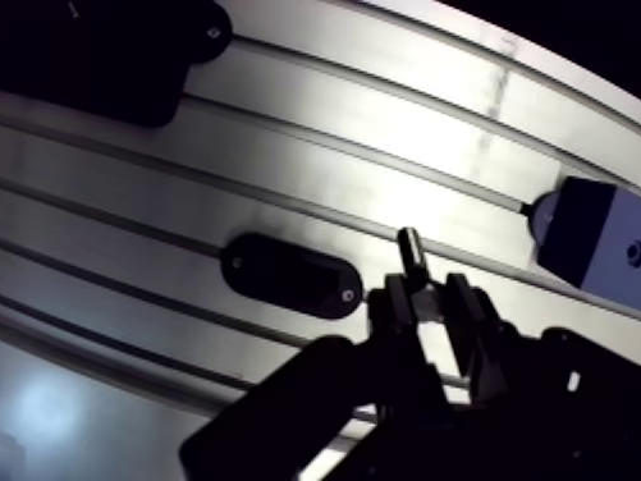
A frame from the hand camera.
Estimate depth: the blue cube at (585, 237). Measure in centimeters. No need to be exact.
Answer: 30
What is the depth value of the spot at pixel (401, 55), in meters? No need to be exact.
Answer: 0.32
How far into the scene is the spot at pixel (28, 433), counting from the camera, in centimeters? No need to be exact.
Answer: 37
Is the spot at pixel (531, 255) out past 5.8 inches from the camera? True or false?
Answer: true
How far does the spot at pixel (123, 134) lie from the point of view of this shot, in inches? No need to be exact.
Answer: 13
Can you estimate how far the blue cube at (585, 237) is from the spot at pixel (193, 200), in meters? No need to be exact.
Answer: 0.27
